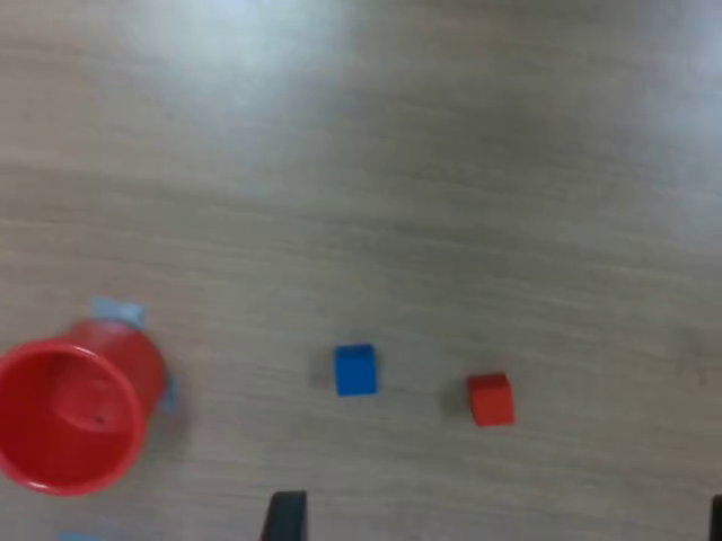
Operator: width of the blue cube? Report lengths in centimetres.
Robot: Around 2.7 cm.
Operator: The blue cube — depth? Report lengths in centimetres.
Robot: Around 43.5 cm.
